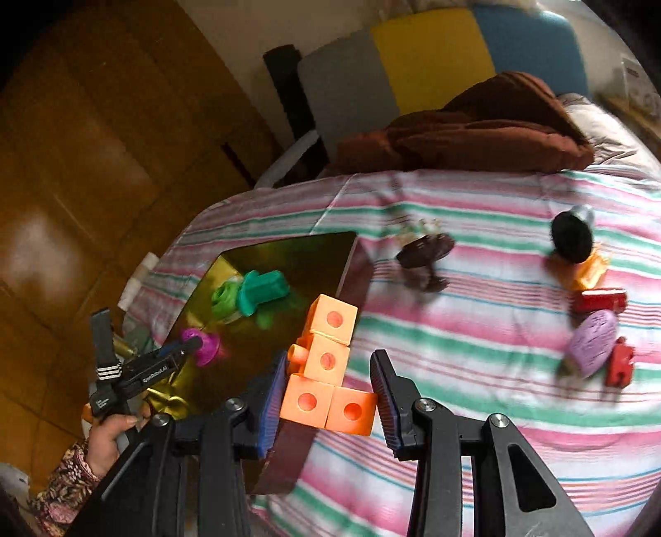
**From where the camera stands, is point [355, 374] or point [190, 450] closer?**
point [190, 450]

**Please tell me the depth of point [245, 264] as seen from the camera. Answer in centimeters.**
41.4

**Length of the straight line joining point [245, 264] and point [461, 117]? Answer in centimeters.**
52.8

